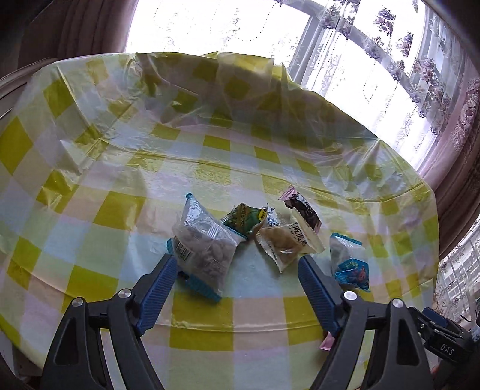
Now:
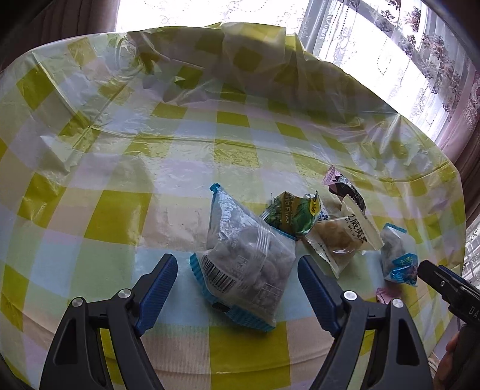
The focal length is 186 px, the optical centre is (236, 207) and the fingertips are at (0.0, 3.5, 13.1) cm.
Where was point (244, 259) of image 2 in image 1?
[197, 239]
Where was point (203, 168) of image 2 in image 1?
[185, 182]
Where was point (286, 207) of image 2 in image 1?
[241, 214]
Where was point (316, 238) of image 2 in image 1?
[267, 240]
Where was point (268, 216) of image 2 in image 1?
[227, 220]
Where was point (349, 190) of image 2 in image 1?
[302, 205]
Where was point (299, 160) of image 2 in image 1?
[267, 181]
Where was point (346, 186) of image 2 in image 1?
[299, 202]
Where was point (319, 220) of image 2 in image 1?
[269, 226]
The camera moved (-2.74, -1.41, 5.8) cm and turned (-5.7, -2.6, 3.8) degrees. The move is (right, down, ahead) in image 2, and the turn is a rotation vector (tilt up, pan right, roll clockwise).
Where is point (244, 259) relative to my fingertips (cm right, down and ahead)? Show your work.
Same point in image 1: (197, 239)
Lens distortion: small
Without the rotation = (197, 239) rotated by (5.7, 2.6, -3.8) degrees = (208, 222)
Shift in y = 222 - 259 = -37 px
Pixels from centre = 222 - 207 = 15 px
Depth = (focal length * move down - pixels from centre * move ahead) / shift = (186 * (-1.41) - 15 * 5.8) / (-37) = (-262.26 - 87) / (-37) = -349.26 / (-37) = 9.4 cm
Right of the camera = (x - centre x) * depth / focal length = (244 - 236) * 9.4 / 186 = 0.4 cm
Down from the camera = (y - centre y) * depth / focal length = (259 - 207) * 9.4 / 186 = 2.6 cm
Offset = (right, down, depth) - fingertips = (0.4, 2.6, 9.4) - (0.0, 3.5, 13.1) = (0.4, -0.9, -3.7) cm
If I closed now, would that point be between the fingertips? maybe
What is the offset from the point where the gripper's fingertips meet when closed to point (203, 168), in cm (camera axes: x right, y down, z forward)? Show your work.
Same point in image 1: (185, 182)
Lens distortion: small
Without the rotation = (185, 182) rotated by (5.7, 2.6, -3.8) degrees = (191, 166)
Shift in x = 191 - 203 = -12 px
Pixels from centre = 191 - 236 = -45 px
Depth = (focal length * move right - pixels from centre * move ahead) / shift = (186 * (-2.74) - (-45) * 5.8) / (-12) = (-509.64 - (-261)) / (-12) = -248.64 / (-12) = 20.7 cm
Right of the camera ~ -3.8 cm
Down from the camera ~ -4.5 cm
Offset = (right, down, depth) - fingertips = (-3.8, -4.5, 20.7) - (0.0, 3.5, 13.1) = (-3.8, -8.0, 7.6) cm
If I closed now, would that point be between the fingertips? no
